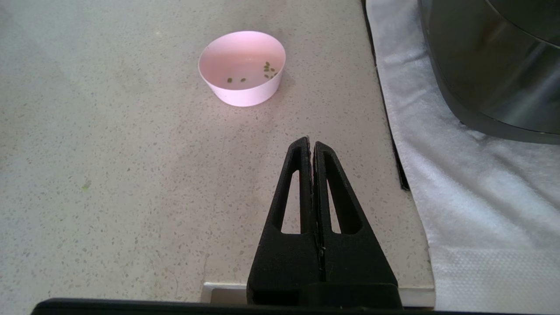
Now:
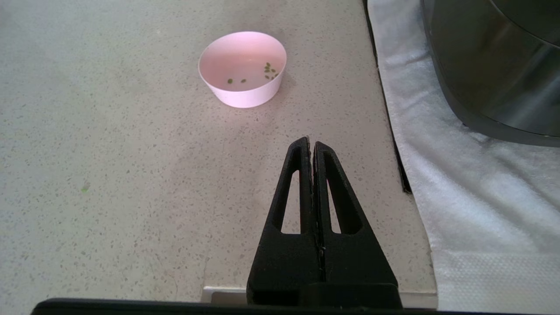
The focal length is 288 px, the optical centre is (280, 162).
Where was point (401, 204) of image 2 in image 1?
[400, 201]
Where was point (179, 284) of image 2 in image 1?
[179, 280]
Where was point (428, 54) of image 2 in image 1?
[425, 53]
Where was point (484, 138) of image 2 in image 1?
[482, 136]
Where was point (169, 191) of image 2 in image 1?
[170, 188]
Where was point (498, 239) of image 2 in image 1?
[495, 235]
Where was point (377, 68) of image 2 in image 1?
[375, 67]
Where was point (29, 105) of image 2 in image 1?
[30, 104]
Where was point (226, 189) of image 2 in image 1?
[226, 186]
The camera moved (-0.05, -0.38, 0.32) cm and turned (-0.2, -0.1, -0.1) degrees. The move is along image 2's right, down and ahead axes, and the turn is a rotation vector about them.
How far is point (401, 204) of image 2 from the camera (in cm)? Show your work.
In image 1: (400, 201)
Lens distortion: small
Without the rotation = (400, 201) rotated by (0.2, 0.1, 0.1) degrees = (400, 200)
Shift in y = 200 − 204 = -4 px, too small to triangulate
Depth by eye ≈ 30.7 cm
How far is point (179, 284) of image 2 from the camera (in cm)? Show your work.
In image 1: (179, 280)
Lens distortion: small
Without the rotation = (179, 280) rotated by (0.2, 0.1, 0.1) degrees = (180, 279)
Shift in y = 279 − 284 = -5 px, too small to triangulate
Depth by eye ≈ 27.2 cm
